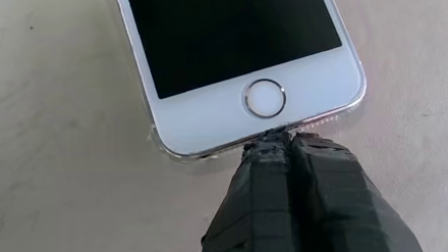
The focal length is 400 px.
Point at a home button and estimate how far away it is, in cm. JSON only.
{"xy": [266, 100], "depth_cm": 10.8}
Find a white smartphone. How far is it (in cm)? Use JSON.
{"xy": [243, 52], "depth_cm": 11.0}
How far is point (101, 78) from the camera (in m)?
0.11
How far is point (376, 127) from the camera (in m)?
0.11
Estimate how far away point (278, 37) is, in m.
0.11
